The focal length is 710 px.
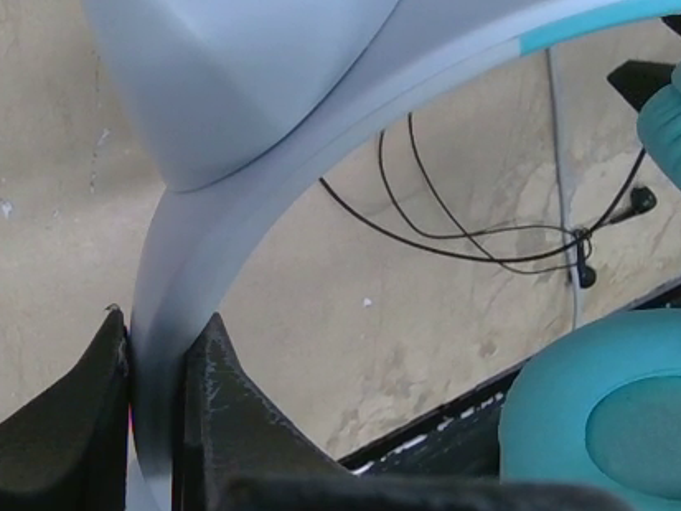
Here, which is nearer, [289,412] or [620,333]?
[620,333]

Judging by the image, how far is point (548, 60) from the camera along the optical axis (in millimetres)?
436

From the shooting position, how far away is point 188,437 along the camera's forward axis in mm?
82

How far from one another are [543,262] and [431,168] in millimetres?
121

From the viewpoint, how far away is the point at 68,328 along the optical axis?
0.33 metres

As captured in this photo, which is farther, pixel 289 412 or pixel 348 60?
pixel 289 412

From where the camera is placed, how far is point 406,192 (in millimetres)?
414

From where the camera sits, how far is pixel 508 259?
0.47 metres

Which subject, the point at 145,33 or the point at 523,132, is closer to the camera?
the point at 145,33

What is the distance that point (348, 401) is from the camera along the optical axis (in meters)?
0.44

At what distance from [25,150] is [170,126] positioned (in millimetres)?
224

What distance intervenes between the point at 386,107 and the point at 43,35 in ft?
0.79

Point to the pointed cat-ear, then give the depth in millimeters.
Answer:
[228,5], 91 millimeters

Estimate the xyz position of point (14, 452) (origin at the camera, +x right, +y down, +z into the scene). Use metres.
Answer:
(-0.034, 0.021, 0.071)

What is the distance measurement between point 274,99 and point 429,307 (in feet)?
1.20

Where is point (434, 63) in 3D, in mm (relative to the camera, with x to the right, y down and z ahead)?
(12, -25, 93)

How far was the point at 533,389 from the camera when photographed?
20.1 centimetres

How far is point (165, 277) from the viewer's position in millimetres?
109
